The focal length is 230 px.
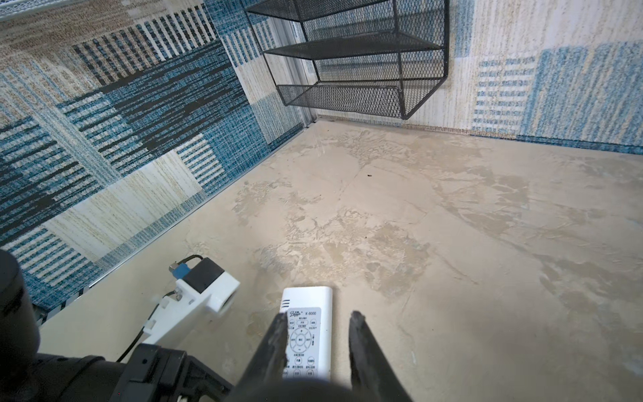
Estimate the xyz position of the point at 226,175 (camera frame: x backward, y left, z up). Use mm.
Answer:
(-602, 243, 56)

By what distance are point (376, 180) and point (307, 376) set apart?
1.079 ft

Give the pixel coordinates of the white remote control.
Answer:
[310, 331]

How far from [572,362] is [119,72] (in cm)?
68.7

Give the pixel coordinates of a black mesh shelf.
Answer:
[358,52]

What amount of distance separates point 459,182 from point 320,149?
0.284 metres

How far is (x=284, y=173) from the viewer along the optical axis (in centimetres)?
47.8

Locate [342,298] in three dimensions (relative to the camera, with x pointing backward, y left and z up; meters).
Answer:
(-0.243, -0.026, -0.101)

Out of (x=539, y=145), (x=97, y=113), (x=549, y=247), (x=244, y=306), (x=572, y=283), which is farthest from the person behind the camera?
(x=97, y=113)

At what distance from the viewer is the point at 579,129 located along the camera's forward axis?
304 millimetres

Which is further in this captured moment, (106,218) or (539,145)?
(106,218)

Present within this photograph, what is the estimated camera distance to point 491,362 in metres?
0.171

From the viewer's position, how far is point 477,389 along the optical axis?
0.163 metres

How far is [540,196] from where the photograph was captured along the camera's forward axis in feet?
0.845

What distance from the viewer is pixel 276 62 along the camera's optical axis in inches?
23.61

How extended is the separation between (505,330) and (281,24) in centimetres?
67.4

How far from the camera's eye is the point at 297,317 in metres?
0.231

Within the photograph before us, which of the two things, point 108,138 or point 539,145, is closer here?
point 539,145

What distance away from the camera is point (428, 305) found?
0.697 feet
